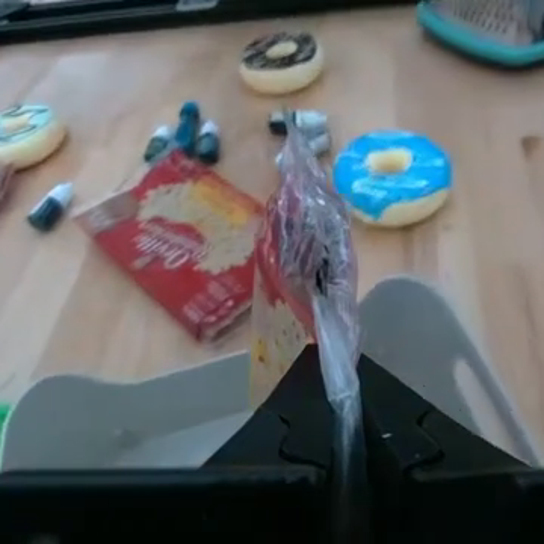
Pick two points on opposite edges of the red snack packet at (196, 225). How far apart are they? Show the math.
True size ≈ 10.1 cm
Edge pixels: (141, 284), (233, 187)
Size in the image = √((233 - 141)² + (284 - 187)²) = 134 px
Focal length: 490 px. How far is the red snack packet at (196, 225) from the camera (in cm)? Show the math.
Distance = focal length × true size / size in the image = 490 × 10.1 / 134 = 36.9 cm
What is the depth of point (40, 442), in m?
0.201
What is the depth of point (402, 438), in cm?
6.6
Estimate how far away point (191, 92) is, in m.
0.498
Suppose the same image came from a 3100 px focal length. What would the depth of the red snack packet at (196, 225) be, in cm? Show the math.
Distance = focal length × true size / size in the image = 3100 × 10.1 / 134 = 233.7 cm
